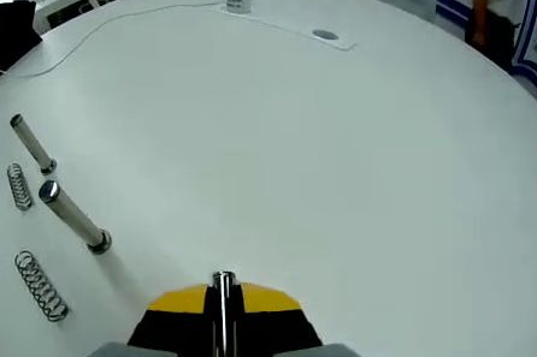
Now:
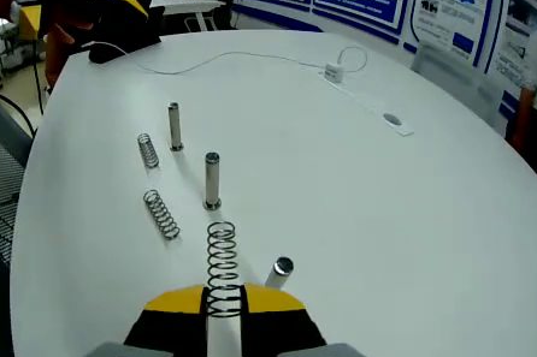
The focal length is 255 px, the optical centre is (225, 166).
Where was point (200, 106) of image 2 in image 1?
[75, 98]
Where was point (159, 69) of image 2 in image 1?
[39, 70]
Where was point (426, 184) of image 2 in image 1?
[397, 105]
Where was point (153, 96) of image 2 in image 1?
[27, 108]
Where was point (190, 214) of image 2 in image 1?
[74, 270]
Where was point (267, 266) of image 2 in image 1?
hidden
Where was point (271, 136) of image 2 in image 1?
[166, 104]
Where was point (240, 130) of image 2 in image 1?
[123, 111]
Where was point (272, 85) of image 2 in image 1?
[163, 39]
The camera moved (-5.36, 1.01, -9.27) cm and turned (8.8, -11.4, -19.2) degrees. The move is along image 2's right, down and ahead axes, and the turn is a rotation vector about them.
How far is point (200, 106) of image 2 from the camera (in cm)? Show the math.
In image 1: (75, 98)
Lens distortion: too large to triangulate
Depth by eye ≈ 38.4 cm
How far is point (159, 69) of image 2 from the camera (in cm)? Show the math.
In image 1: (39, 70)
Lens distortion: too large to triangulate
Depth by eye ≈ 51.5 cm
